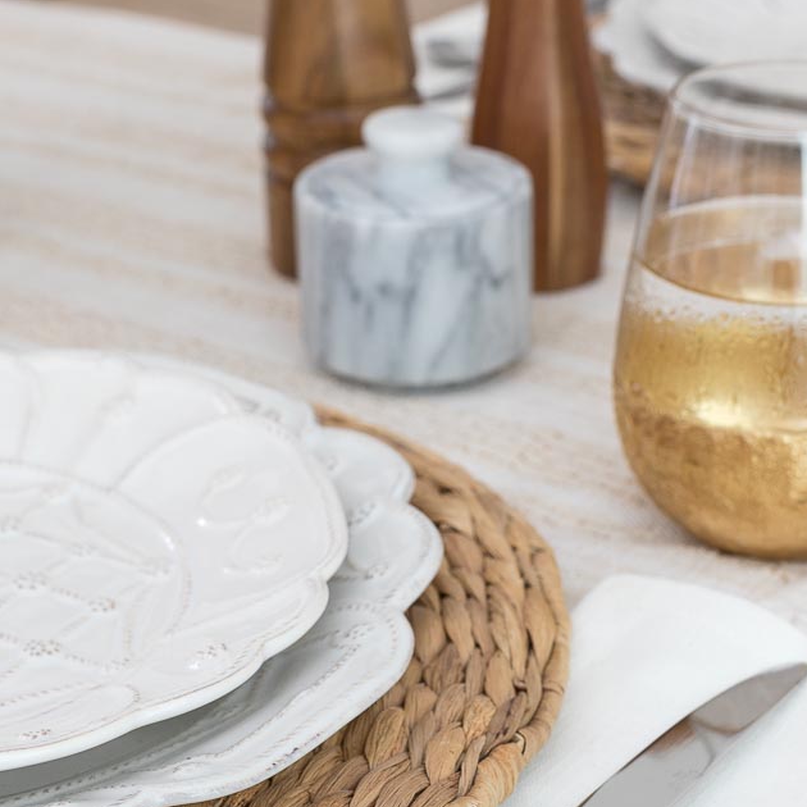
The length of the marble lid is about 7.2 cm.
